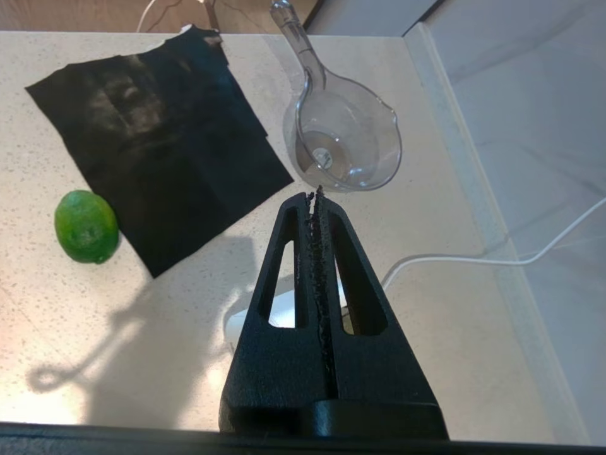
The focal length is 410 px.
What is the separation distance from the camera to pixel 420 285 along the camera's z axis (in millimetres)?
668

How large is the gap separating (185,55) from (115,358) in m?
0.39

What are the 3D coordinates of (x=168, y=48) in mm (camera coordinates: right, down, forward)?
(-180, -237, 532)

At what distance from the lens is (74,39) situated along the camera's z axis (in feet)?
1.59

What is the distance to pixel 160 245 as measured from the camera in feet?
1.53

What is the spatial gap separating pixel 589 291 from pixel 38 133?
0.79m

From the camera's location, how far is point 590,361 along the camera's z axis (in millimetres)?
673

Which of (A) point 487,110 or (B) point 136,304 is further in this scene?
(A) point 487,110

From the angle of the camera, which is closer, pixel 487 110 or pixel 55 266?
pixel 55 266

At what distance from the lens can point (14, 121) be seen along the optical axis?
0.43 meters

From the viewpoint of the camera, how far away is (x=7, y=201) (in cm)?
41.3

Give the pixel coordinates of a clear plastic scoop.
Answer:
(344, 136)

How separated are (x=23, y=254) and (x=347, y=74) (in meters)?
0.55

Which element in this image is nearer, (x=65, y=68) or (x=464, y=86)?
(x=65, y=68)

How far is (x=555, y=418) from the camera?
70.6 centimetres

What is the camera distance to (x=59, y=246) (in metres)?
0.42

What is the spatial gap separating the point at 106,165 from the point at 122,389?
0.25m

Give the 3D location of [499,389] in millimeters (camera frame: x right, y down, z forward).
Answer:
(310, 258, 673)

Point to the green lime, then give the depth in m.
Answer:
[85, 225], 0.398 m
